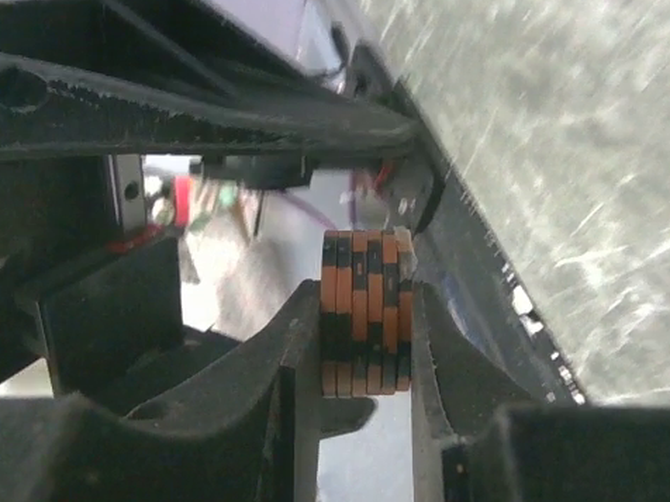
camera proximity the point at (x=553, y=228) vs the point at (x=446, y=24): the point at (x=553, y=228)
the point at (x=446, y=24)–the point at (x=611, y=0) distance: 16.0 centimeters
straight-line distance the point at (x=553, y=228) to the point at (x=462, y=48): 14.9 centimeters
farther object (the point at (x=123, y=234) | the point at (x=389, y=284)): the point at (x=123, y=234)
